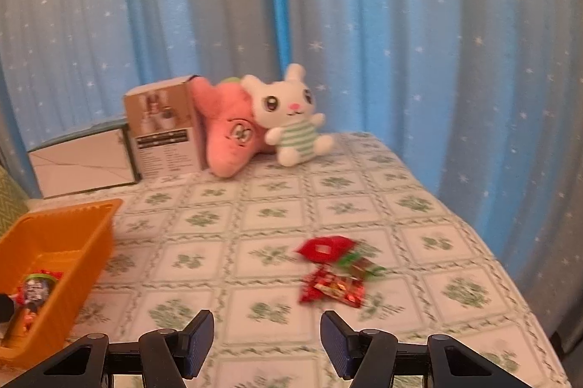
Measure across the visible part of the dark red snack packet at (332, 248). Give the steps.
Actual size ≈ 5.9 cm
Edge pixels: (298, 252), (352, 247)
Apparent size = √((352 - 298)² + (252 - 247)²) = 54 px
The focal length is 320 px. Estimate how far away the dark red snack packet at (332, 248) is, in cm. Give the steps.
Distance from the camera = focal length · actual size / apparent size = 320 · 5.9 / 54 = 35.0 cm
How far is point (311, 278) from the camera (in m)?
0.307
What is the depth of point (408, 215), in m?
0.398
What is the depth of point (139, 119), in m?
0.551
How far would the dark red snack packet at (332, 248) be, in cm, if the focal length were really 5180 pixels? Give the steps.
Distance from the camera = focal length · actual size / apparent size = 5180 · 5.9 / 54 = 566.0 cm
